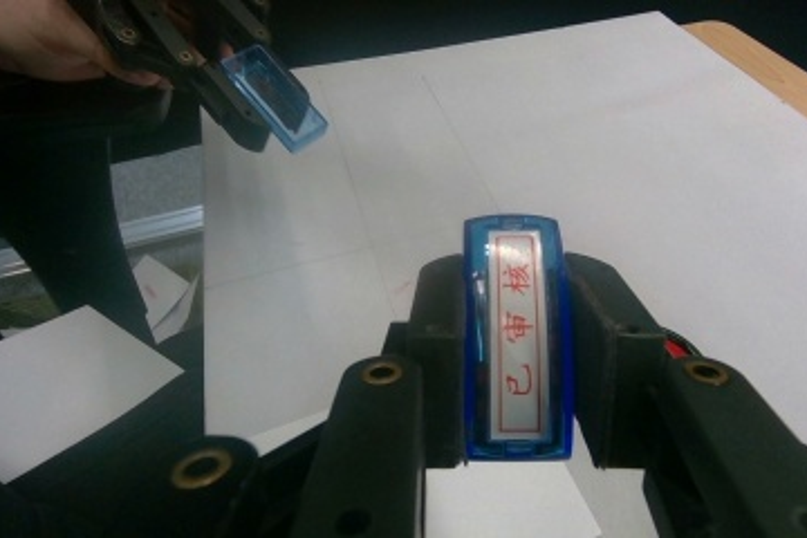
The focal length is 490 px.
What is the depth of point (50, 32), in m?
0.234
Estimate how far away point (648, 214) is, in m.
0.346
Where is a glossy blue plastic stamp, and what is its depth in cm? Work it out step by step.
Position in the image: (518, 355)
Opposite edges: (516, 215), (519, 458)
Size in the image = √((519 - 516)² + (458 - 215)²) = 243 px
True size ≈ 4.4 cm
Distance = focal length × true size / size in the image = 490 × 4.4 / 243 = 8.9 cm
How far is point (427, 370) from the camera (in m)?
0.075
